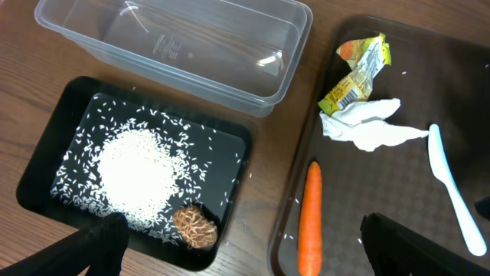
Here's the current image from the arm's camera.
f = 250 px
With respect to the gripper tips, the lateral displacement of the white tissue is 14 centimeters right.
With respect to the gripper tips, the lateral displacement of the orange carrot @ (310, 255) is 8 centimeters right.
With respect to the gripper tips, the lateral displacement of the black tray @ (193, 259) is 7 centimeters left.
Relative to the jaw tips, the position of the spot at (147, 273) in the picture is lower.
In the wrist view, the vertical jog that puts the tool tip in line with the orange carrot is 19 centimeters down.
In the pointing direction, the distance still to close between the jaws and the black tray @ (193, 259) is 15 centimeters.
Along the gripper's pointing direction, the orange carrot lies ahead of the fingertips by 14 centimeters.
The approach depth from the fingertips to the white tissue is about 23 centimeters.
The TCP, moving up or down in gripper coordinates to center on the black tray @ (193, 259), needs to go 21 centimeters down.
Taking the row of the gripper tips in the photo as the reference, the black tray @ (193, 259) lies below it.
